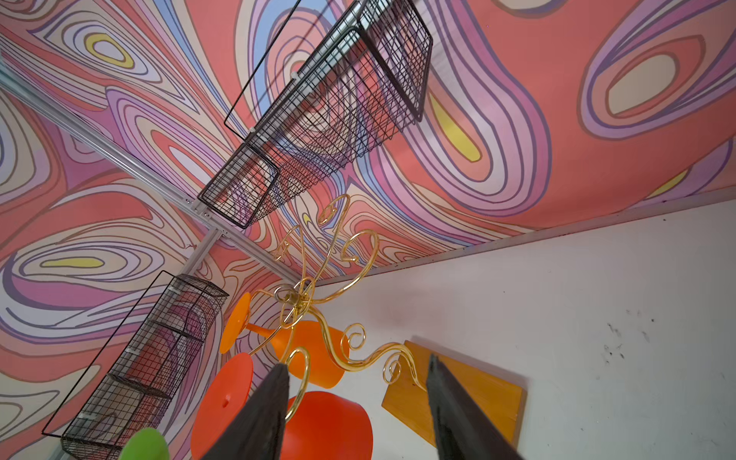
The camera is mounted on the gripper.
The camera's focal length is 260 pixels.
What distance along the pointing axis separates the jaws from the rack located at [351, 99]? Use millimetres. Roughly 419mm ahead of the tips.
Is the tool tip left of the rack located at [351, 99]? no
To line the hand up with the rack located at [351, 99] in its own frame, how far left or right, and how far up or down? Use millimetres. It's 11mm to the left and 77mm up.
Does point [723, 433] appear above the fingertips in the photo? No.
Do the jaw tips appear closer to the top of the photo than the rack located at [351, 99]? No.
